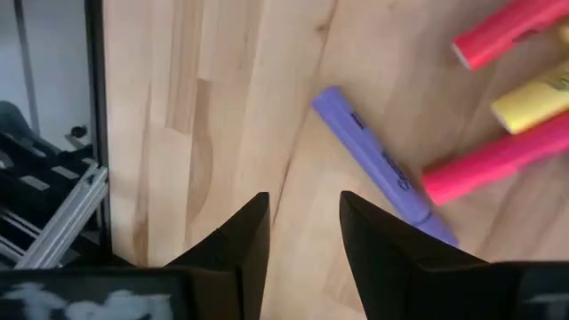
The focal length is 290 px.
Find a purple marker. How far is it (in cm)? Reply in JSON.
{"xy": [378, 169], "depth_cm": 17.6}
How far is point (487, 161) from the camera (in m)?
0.149
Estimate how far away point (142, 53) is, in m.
0.232
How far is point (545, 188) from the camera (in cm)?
15.9
